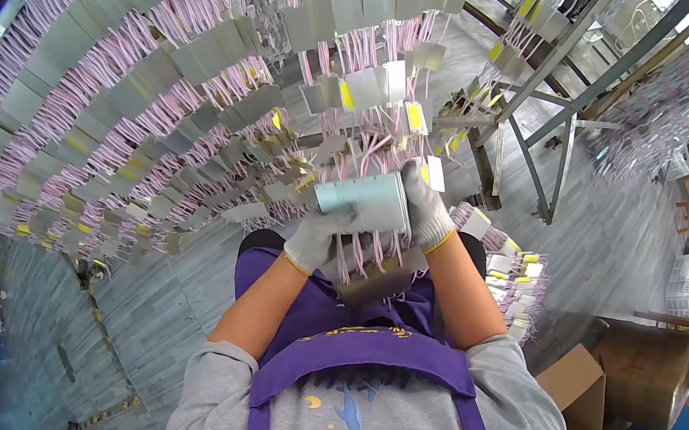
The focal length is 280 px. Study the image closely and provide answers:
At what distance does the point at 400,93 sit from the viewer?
0.448 meters

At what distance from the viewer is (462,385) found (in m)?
0.212

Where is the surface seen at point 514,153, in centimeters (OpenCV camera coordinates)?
(71.6, -27.6, 98.6)

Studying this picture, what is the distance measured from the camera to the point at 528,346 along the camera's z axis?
0.814 meters

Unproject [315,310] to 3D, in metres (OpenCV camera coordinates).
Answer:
(-0.060, 0.191, 0.527)

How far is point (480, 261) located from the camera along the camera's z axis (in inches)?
23.09

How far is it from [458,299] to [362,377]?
0.202 meters

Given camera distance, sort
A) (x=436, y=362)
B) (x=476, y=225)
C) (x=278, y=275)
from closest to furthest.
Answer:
(x=436, y=362), (x=278, y=275), (x=476, y=225)

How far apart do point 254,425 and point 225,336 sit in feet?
0.635

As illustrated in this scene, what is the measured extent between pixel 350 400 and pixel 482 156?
2.953ft

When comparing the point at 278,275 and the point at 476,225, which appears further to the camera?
the point at 476,225

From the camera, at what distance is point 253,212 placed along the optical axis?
894 millimetres

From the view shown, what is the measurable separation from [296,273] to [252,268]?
0.226m

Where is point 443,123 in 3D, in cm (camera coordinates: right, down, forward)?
(26.9, -25.8, 69.1)

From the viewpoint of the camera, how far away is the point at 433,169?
1.658 feet

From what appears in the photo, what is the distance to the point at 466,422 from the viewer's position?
0.169 meters

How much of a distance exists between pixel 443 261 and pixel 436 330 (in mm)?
181

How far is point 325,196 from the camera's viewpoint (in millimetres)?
392

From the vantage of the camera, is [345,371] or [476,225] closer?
[345,371]

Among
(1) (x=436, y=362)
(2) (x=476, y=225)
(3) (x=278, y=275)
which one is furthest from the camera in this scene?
(2) (x=476, y=225)

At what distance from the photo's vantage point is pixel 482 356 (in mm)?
291

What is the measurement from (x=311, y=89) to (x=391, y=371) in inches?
16.58
